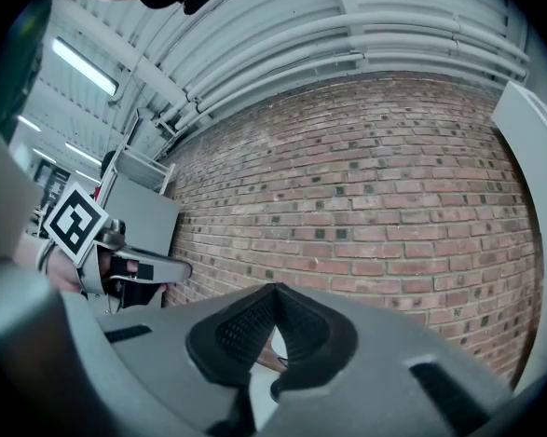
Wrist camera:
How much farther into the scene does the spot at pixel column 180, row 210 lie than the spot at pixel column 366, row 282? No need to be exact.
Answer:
The range offset of the spot at pixel column 180, row 210 beyond the spot at pixel column 366, row 282 is 27 inches.
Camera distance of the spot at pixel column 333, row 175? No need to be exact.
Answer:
The picture puts the spot at pixel column 333, row 175 at a depth of 22 inches.
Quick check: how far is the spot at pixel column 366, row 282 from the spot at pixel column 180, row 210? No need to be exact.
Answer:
Measured in 3D, the distance from the spot at pixel column 366, row 282 to the spot at pixel column 180, row 210 is 53 inches.
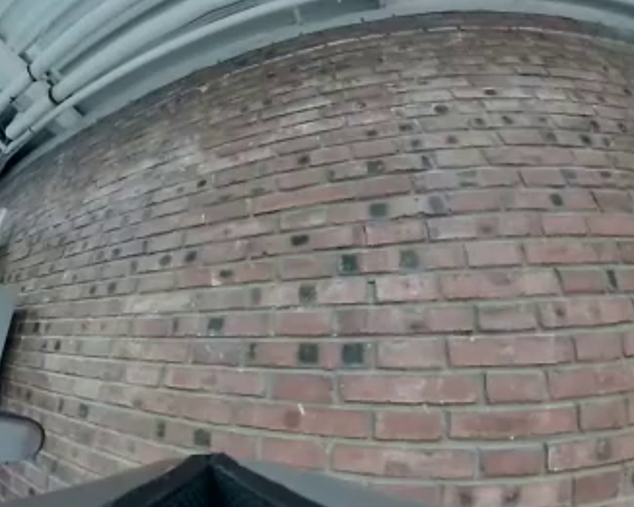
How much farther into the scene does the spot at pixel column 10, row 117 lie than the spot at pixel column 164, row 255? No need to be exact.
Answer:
The range offset of the spot at pixel column 10, row 117 beyond the spot at pixel column 164, row 255 is 17 inches.
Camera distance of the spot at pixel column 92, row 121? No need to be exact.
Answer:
The picture puts the spot at pixel column 92, row 121 at a depth of 50 inches.
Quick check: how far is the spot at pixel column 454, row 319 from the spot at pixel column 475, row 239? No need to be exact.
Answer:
Measured in 3D, the distance from the spot at pixel column 454, row 319 to the spot at pixel column 475, row 239 is 7 inches.
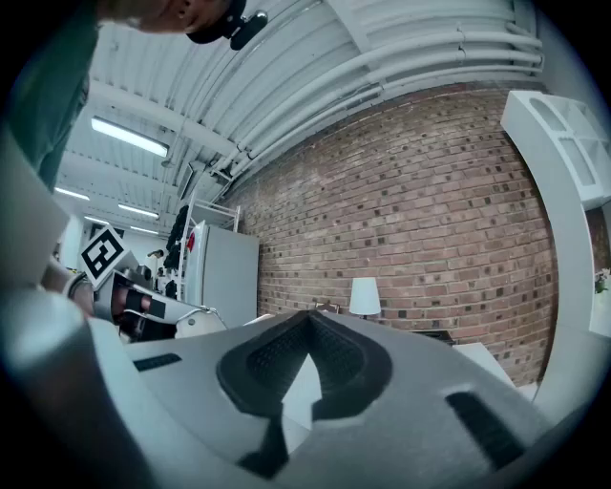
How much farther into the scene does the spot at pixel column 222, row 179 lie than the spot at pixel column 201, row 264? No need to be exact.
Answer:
The range offset of the spot at pixel column 222, row 179 beyond the spot at pixel column 201, row 264 is 45 inches.
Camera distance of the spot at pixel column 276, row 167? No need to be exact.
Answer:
The picture puts the spot at pixel column 276, row 167 at a depth of 63 inches.
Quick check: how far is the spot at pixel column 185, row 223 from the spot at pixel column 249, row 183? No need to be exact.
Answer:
Measured in 3D, the distance from the spot at pixel column 185, row 223 to the spot at pixel column 249, row 183 is 41 inches.
